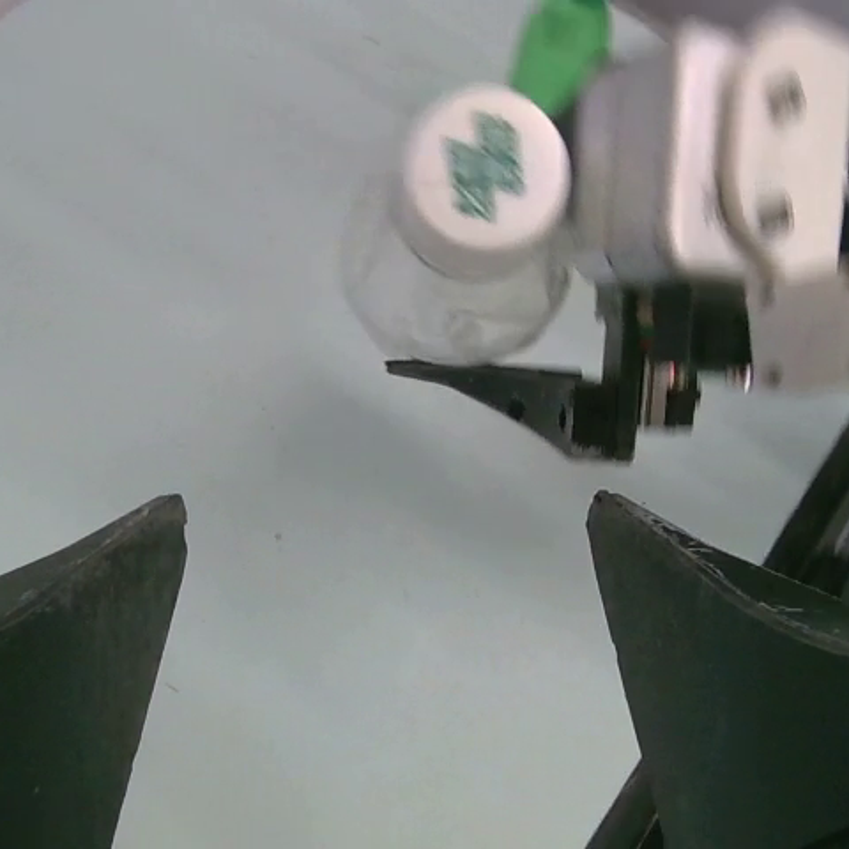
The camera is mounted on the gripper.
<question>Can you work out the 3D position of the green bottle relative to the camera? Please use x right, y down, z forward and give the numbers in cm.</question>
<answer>(10.7, -24.4, 42.3)</answer>
